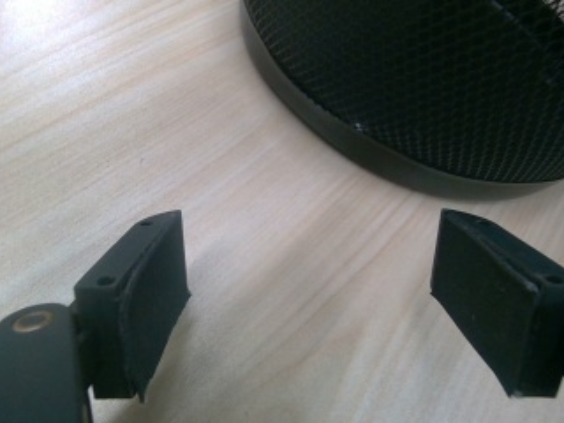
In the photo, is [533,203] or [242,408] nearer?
[242,408]

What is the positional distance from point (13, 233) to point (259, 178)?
0.268ft

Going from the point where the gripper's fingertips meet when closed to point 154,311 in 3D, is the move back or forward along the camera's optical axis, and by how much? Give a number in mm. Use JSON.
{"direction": "back", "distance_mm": 36}

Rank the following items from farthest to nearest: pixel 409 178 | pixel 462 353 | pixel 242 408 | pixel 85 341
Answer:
1. pixel 409 178
2. pixel 462 353
3. pixel 242 408
4. pixel 85 341

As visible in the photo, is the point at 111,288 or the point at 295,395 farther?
the point at 295,395

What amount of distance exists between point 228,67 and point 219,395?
13.0cm

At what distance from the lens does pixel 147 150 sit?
0.452ft

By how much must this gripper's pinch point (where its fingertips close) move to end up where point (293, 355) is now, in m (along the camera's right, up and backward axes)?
(-0.004, -0.037, -0.004)

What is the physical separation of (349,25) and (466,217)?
7.5 centimetres

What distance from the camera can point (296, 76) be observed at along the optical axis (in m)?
0.145

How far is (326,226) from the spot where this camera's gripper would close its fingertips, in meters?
0.031

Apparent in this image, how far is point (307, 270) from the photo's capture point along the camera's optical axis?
0.132m

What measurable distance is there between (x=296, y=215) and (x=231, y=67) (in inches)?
2.97

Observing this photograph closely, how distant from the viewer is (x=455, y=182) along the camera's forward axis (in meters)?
0.159

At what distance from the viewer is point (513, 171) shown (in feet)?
0.481

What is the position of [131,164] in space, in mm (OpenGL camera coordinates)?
(-53, 16, -134)

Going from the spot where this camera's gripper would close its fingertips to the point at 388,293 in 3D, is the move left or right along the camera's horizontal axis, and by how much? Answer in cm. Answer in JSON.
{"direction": "right", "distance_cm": 3.1}

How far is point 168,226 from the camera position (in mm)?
88

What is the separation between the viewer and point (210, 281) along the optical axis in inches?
4.80

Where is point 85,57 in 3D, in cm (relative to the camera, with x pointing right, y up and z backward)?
(-7.9, 6.2, -15.0)

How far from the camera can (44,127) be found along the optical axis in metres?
0.132

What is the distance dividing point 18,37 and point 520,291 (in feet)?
0.607

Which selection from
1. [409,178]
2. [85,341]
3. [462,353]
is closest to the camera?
[85,341]

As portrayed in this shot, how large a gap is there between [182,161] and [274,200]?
36 millimetres

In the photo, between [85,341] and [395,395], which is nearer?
[85,341]

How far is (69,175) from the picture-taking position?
0.413 ft

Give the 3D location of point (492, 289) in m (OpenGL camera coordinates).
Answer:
(0.043, -0.016, -0.078)
